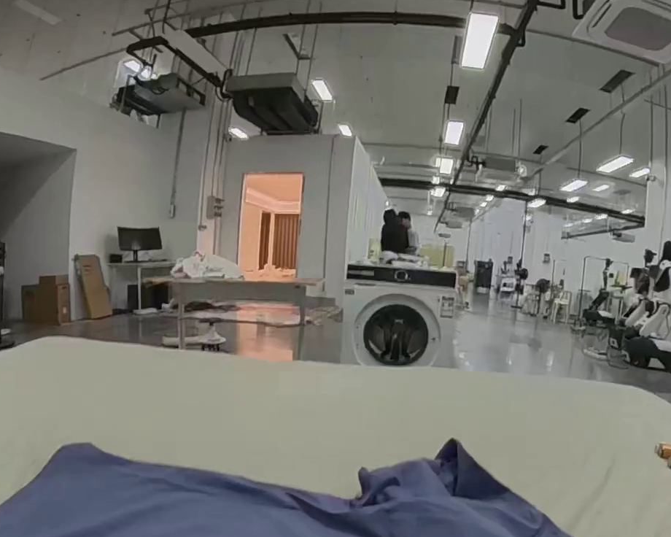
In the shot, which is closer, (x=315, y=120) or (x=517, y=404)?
(x=517, y=404)

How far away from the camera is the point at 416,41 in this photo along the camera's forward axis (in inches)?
287.18

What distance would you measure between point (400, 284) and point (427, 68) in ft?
25.37

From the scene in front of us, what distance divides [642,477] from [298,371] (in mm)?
793

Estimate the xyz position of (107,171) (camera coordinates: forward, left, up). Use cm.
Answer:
(574.0, 343.2, 161.4)

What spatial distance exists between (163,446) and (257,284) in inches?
65.85

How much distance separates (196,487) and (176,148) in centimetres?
741.6

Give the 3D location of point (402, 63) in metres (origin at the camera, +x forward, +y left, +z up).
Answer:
(8.448, -1.261, 4.518)

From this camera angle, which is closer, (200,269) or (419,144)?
(200,269)

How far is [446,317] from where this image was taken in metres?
2.11

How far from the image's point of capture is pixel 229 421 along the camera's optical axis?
669mm

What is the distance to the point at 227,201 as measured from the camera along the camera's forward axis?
298.38 inches

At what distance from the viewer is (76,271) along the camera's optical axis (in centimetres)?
521.5

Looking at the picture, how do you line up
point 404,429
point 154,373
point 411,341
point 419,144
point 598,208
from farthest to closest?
point 419,144 > point 598,208 > point 411,341 > point 154,373 > point 404,429

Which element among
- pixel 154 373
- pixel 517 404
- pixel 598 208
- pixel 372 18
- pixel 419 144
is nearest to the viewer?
pixel 517 404

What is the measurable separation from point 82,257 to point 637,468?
6295 millimetres

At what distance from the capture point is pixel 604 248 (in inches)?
278.60

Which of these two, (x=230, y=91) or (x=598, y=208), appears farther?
(x=598, y=208)

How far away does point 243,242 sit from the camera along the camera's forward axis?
7871mm

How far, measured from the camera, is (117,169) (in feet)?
19.53

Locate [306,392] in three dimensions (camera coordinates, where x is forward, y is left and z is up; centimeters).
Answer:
(84.6, 6.5, -25.8)

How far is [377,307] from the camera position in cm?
216.7

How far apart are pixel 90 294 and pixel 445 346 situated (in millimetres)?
5108
